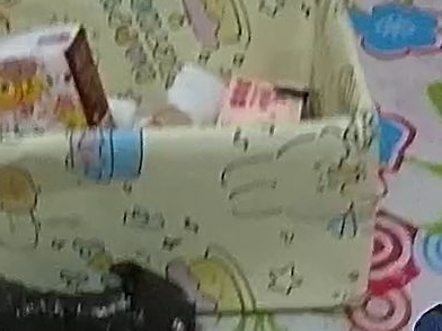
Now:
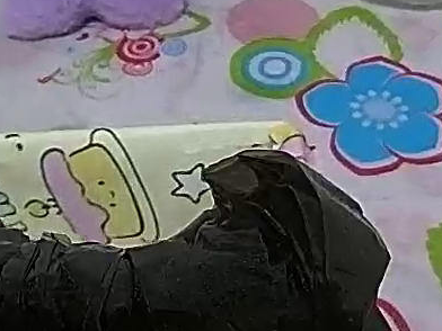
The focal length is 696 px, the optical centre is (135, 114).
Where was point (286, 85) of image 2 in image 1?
hidden
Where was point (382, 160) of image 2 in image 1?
[396, 50]
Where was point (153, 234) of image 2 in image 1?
[247, 37]
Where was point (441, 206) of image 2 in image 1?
[438, 73]
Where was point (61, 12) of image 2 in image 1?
out of view
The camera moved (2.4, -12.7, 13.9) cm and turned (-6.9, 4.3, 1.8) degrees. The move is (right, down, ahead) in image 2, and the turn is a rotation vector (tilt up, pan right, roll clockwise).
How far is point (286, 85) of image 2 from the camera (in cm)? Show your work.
Same point in image 1: hidden, so can't triangulate
Estimated depth ≈ 38.1 cm
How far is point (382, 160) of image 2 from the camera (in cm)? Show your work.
Same point in image 1: (396, 50)
Lens distortion: too large to triangulate
Estimated depth ≈ 32.5 cm
